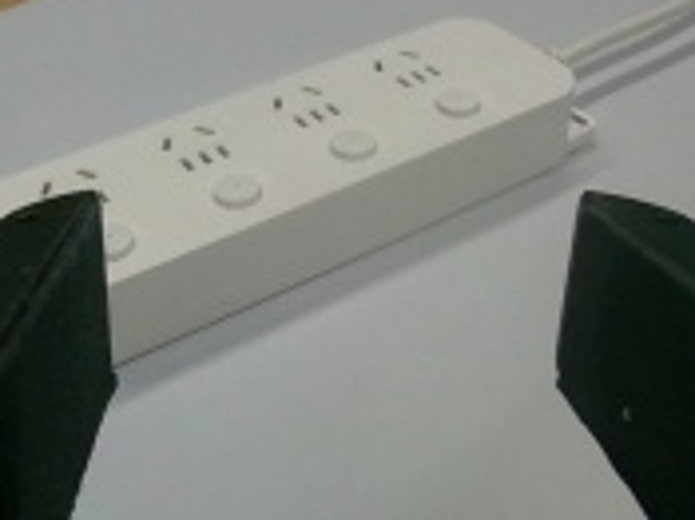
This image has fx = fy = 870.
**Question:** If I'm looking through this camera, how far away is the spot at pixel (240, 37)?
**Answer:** 40.4 centimetres, roughly.

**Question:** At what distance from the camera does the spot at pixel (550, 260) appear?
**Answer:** Around 28.3 centimetres.

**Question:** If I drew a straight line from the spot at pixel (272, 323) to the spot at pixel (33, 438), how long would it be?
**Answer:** I get 18.3 centimetres.

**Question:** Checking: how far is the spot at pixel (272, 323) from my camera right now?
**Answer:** Around 26.3 centimetres.

